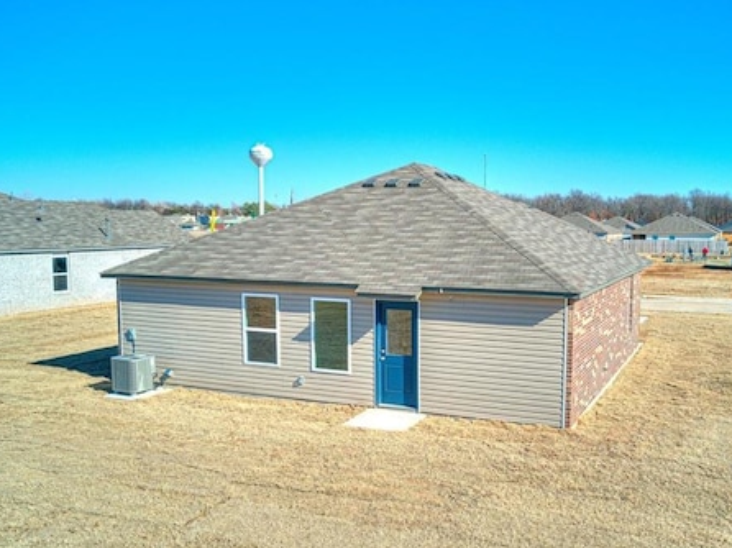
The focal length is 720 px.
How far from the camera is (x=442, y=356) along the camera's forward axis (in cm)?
1271

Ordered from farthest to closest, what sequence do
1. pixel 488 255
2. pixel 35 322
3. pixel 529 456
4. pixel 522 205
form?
pixel 35 322
pixel 522 205
pixel 488 255
pixel 529 456

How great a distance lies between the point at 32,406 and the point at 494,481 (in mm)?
9279

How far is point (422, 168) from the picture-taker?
17574 millimetres

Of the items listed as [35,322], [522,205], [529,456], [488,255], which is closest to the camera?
[529,456]

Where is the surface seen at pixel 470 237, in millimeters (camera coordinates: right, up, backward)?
(2068, 729, -14078)

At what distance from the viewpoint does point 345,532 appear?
8018 millimetres

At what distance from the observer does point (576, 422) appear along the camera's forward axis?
39.7 feet

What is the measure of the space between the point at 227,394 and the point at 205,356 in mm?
937

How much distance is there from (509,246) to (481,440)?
3906 mm

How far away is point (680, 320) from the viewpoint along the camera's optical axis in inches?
1010

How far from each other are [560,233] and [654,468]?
9060mm

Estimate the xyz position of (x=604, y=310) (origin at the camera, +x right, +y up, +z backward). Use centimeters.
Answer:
(502, -77, -1466)

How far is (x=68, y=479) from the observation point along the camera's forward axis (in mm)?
9903

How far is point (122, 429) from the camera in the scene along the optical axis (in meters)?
12.4

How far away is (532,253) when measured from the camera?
13.2m

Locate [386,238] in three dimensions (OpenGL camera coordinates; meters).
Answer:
(0.43, 0.72, -14.75)

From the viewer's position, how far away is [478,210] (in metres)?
15.3

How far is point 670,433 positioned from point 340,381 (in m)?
6.00

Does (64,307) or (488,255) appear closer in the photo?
(488,255)

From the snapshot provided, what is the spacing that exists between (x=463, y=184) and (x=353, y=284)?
20.3 feet

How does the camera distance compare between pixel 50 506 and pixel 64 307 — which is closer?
pixel 50 506

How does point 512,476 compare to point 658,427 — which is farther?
point 658,427
